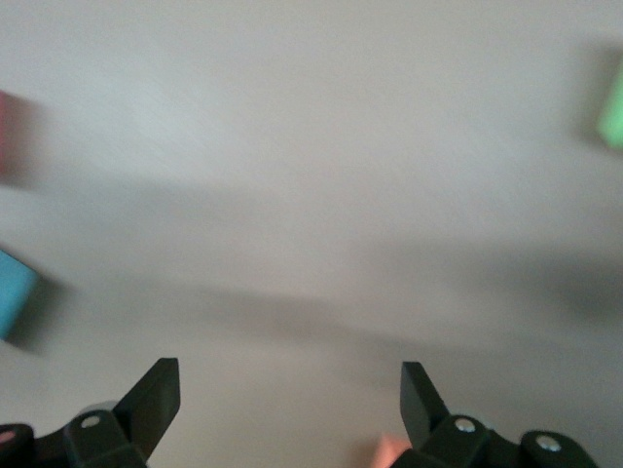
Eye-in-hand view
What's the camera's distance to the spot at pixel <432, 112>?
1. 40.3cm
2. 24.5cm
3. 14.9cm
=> 2
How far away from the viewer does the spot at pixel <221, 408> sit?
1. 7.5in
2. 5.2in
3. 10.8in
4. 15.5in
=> 3
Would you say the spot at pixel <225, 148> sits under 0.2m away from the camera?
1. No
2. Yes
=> 1
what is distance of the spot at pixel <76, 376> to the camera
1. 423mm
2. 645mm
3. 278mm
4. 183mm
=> 3
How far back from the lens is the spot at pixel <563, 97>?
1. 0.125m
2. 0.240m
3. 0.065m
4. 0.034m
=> 2
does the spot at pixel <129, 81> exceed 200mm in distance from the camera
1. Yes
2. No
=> 1
